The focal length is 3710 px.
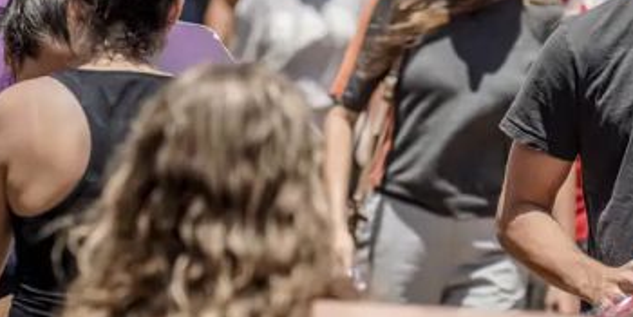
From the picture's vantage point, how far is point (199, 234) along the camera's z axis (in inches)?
197

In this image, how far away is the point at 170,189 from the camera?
505cm

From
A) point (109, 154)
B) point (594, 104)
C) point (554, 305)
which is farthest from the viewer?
point (554, 305)

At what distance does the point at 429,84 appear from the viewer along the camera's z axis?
36.6 ft

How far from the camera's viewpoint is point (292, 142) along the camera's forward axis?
5.04m

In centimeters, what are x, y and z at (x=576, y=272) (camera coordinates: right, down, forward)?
(58, 25, 822)

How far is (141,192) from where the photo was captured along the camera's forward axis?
5.12 meters

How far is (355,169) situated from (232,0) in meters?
4.79

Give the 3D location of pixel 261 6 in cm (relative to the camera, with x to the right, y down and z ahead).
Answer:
(-22, -61, 1499)

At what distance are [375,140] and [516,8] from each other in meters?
0.63

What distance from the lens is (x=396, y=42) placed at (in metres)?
11.3

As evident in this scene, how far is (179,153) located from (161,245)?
140mm

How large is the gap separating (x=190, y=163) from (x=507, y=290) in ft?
21.4

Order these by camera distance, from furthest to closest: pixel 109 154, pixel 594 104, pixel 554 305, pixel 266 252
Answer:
pixel 554 305 → pixel 594 104 → pixel 109 154 → pixel 266 252

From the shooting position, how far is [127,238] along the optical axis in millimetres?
5128

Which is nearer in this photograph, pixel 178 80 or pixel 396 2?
pixel 178 80

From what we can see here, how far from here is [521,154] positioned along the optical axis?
8550mm

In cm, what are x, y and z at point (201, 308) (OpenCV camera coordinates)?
(-15, 20, 499)

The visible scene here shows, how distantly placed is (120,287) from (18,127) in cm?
161

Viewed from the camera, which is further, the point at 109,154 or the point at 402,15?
the point at 402,15

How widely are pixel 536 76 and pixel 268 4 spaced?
21.5ft

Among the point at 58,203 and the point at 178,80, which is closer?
the point at 178,80

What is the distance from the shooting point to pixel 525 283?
38.4 feet
